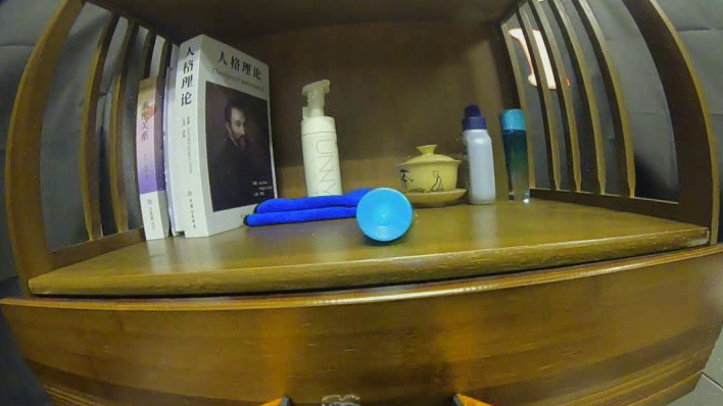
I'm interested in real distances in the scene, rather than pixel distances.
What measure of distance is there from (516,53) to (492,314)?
1.649ft

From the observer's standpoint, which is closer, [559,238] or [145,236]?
[559,238]

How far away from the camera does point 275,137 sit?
0.50 metres

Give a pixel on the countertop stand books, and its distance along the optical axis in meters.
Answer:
(213, 136), 0.335 meters

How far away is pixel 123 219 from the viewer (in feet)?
1.02

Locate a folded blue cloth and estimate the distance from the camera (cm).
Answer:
(305,207), 35.0 cm

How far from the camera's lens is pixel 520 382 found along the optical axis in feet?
0.41

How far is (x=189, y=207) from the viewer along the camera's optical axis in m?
0.31

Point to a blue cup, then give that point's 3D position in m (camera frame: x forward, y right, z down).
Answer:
(384, 214), at (0.186, 0.013, 0.007)

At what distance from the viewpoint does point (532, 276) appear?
5.25 inches

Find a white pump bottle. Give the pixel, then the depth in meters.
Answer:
(319, 141), 0.396 meters

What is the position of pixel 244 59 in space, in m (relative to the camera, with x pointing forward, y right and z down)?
(0.402, -0.157, -0.234)

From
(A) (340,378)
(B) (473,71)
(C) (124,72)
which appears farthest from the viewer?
(B) (473,71)

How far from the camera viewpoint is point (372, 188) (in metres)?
0.50

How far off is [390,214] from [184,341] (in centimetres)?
13.3

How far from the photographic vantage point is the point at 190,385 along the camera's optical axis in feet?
0.42

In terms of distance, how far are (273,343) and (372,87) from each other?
464mm

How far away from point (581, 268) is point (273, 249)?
17.2cm

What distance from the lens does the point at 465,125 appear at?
391 millimetres

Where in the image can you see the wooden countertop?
(525, 238)

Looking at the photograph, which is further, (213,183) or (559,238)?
(213,183)

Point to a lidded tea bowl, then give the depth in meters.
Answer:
(430, 171), 0.370 meters

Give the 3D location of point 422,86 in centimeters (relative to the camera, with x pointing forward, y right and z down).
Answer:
(49.4, 9.2, -21.5)
